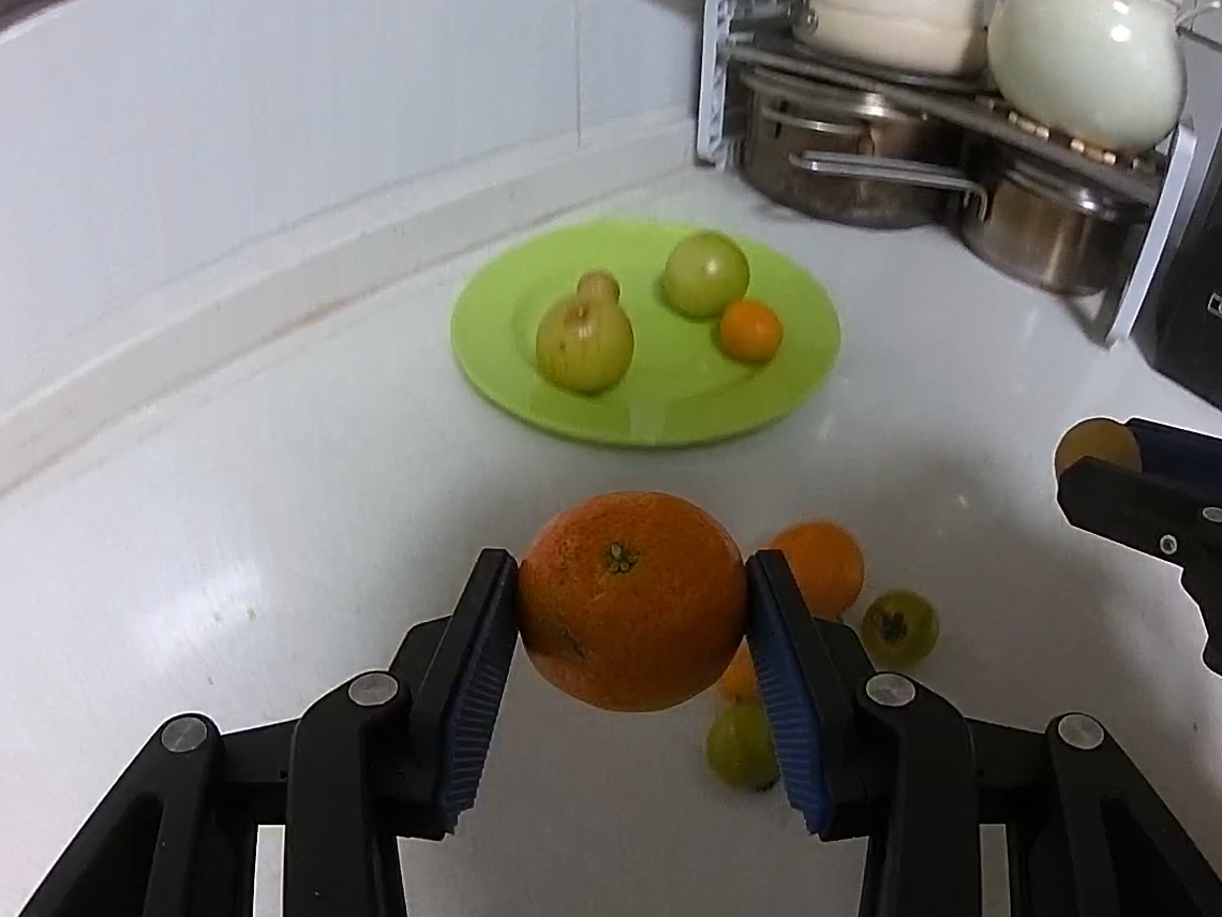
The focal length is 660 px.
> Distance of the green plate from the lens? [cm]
33.6
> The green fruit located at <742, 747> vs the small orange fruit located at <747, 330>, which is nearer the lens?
green fruit
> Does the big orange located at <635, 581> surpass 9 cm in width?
nope
